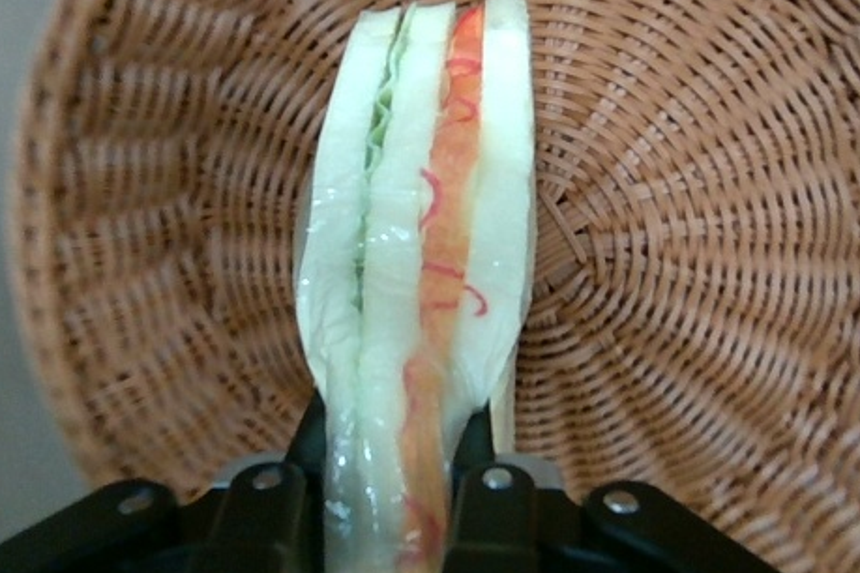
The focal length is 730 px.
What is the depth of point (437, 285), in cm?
14.9
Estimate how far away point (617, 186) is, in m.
0.229
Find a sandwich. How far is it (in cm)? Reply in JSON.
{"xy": [416, 293], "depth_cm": 14.7}
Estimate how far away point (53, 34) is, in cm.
19.6
